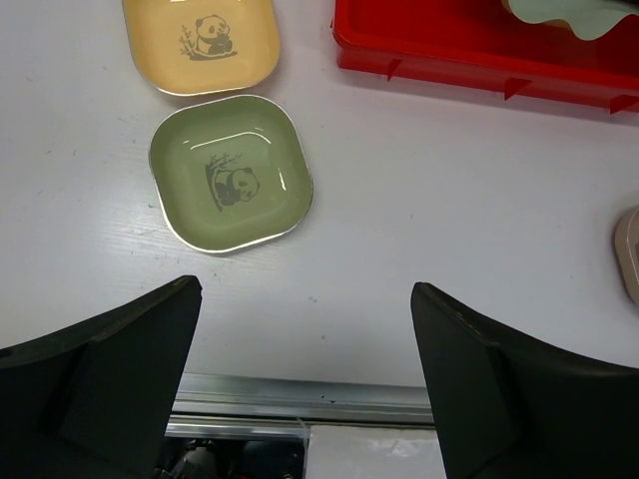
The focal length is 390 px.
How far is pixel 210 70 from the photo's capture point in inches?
16.04

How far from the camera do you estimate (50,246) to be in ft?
1.223

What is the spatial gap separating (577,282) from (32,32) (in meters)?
0.647

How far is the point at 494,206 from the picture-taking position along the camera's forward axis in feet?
1.474

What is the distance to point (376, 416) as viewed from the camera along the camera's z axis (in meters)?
0.413

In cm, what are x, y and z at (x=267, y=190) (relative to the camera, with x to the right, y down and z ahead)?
(-5.5, -5.5, 40.9)

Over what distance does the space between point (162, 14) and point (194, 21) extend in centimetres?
3.2

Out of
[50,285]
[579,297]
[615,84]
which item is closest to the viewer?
[50,285]

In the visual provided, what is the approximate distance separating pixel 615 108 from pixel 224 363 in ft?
1.775

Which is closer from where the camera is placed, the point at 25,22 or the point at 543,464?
the point at 543,464

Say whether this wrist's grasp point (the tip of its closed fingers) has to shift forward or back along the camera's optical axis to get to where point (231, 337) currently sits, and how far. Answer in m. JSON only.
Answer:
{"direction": "forward", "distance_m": 0.243}

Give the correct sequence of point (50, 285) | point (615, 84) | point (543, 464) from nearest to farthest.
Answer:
point (543, 464)
point (50, 285)
point (615, 84)

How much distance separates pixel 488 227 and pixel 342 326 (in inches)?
7.96

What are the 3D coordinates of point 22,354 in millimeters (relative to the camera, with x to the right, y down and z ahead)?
(-57, 21, 74)

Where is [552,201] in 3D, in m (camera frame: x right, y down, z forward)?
(0.277, -0.050, 0.462)

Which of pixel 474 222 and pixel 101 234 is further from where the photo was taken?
pixel 474 222

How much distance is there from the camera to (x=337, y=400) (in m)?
0.407

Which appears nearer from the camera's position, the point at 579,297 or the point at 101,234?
the point at 101,234

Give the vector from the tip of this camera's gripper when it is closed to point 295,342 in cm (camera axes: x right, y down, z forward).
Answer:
(-1.9, 8.6, 25.3)

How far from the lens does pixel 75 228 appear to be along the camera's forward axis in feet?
1.238

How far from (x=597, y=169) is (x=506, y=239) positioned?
15.5 centimetres

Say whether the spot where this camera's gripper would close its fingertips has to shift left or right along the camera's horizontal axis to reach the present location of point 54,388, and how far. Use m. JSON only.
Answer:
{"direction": "left", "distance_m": 0.042}

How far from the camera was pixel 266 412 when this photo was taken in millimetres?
396

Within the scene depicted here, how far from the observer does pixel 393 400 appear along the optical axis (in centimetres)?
41.6

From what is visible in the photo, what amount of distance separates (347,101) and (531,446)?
411 millimetres

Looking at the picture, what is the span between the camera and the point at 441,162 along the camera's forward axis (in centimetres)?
44.3

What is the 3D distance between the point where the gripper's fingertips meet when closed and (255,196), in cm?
27.2
